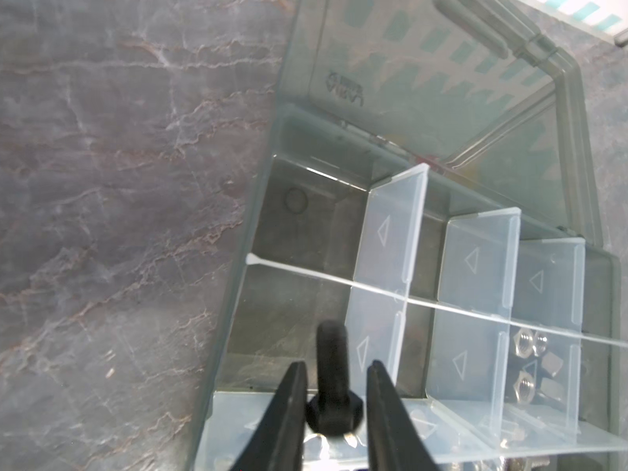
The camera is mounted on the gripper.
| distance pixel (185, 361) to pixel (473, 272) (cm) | 17.6 |
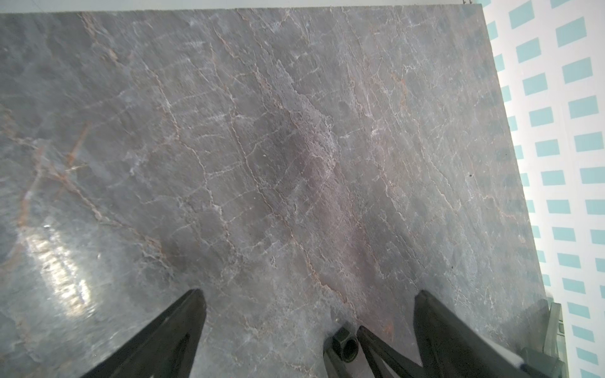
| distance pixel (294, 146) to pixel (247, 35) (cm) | 8.6 |
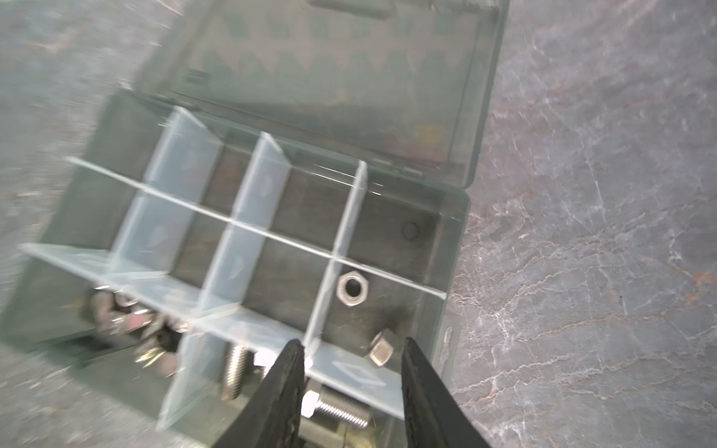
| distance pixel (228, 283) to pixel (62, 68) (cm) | 32.9 |
